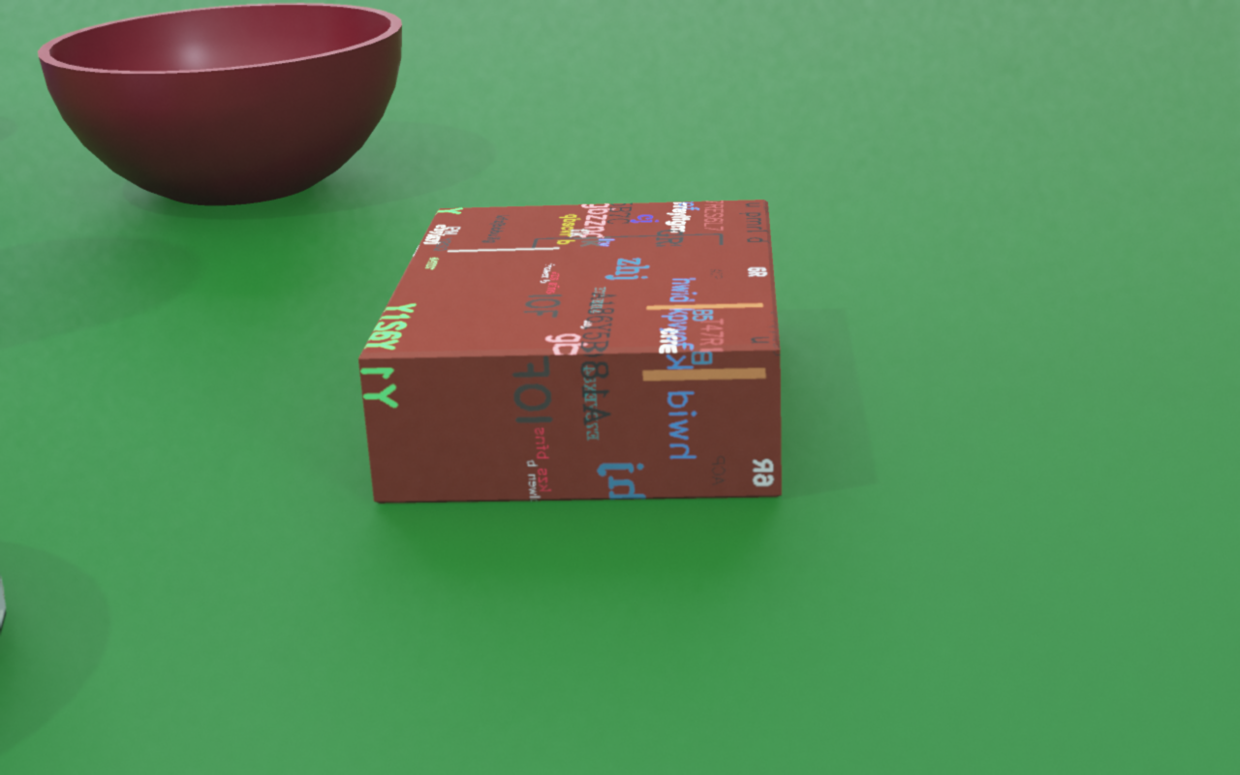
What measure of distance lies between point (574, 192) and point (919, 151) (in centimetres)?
10.4

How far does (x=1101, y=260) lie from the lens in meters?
0.41

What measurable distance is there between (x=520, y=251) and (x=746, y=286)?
0.05 m

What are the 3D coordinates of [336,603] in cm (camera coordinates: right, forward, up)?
(-4.4, 27.0, -3.4)

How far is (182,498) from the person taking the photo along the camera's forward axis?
30.8 centimetres

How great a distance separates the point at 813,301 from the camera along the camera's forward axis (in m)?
0.39

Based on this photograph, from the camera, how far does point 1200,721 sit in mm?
230

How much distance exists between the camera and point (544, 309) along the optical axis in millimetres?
308

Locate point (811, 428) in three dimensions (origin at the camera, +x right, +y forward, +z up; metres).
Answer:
(0.036, 0.324, -0.008)

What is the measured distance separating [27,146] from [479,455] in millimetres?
324

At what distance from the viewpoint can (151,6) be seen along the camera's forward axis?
2.644ft

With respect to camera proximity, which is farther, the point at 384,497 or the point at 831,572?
the point at 384,497

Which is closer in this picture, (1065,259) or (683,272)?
(683,272)

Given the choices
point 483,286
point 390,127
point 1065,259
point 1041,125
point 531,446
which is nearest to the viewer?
point 531,446

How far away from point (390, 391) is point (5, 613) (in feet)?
0.23

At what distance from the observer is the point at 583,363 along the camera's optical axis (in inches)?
11.39

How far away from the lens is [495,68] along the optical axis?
0.64 meters
